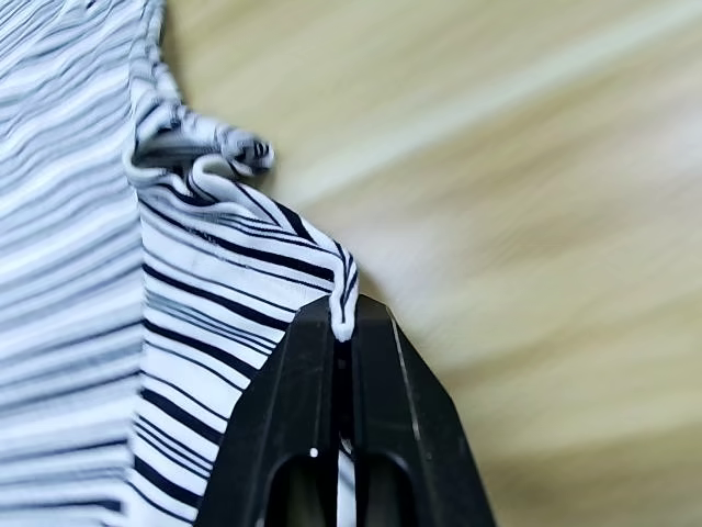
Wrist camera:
Looking at this photo, would you say the point at (534,281) is nearer to the camera than the point at (190,340)? Reply YES or NO.
YES.
Looking at this photo, would you say the point at (110,276) is nearer to the camera than the point at (559,105)? Reply YES or NO.
NO.
The point at (427,304) is how far from the camera?
10.1 centimeters.
does the camera sit more than 4 centimeters from the point at (670,18)
Reply YES or NO.
YES.
Quick one: depth of the point at (547,380)?
8.8 centimeters.
Based on this photo, what's the distance between the point at (559,105) and the point at (534,281)?
5.3 centimeters.
